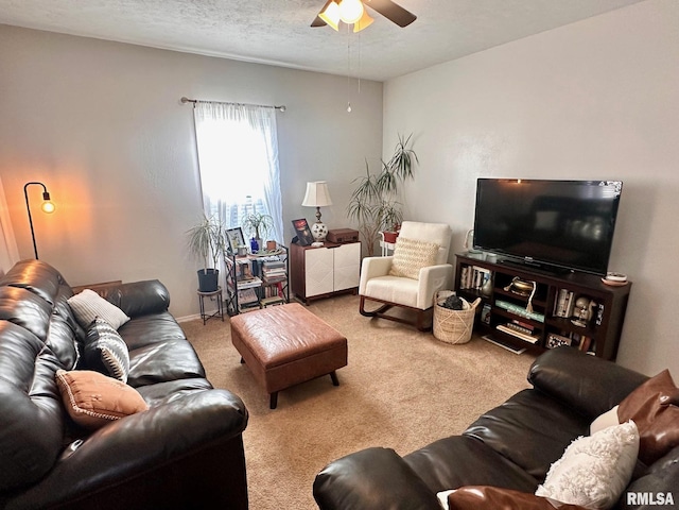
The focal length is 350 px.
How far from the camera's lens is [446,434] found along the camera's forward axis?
201cm

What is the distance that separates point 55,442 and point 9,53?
117 inches

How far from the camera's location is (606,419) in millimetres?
1279

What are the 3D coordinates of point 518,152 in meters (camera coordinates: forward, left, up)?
(3.09, -1.57, 0.90)

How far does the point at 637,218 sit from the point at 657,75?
35.9 inches

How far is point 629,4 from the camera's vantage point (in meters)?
2.29

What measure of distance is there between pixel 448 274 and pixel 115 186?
3.16 m

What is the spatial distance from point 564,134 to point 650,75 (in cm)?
58

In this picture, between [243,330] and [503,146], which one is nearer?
[243,330]

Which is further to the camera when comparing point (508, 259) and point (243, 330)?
point (508, 259)

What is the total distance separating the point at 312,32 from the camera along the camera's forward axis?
2.72 m

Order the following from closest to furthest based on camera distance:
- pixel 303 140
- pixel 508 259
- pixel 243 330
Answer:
pixel 243 330, pixel 508 259, pixel 303 140

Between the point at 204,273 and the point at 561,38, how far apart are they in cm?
358

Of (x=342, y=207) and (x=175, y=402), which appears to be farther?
(x=342, y=207)

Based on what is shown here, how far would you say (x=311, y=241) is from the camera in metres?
4.04

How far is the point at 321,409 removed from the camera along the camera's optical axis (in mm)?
2232

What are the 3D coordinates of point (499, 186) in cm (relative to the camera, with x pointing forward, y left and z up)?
(304, -138, 59)

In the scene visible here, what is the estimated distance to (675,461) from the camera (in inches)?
35.4

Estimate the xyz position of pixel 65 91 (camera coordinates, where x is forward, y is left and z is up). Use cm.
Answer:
(279, 217, 129)

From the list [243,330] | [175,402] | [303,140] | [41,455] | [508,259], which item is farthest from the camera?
[303,140]

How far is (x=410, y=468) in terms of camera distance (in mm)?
1112

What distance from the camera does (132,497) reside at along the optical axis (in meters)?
1.18

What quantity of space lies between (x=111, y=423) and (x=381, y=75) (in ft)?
13.6
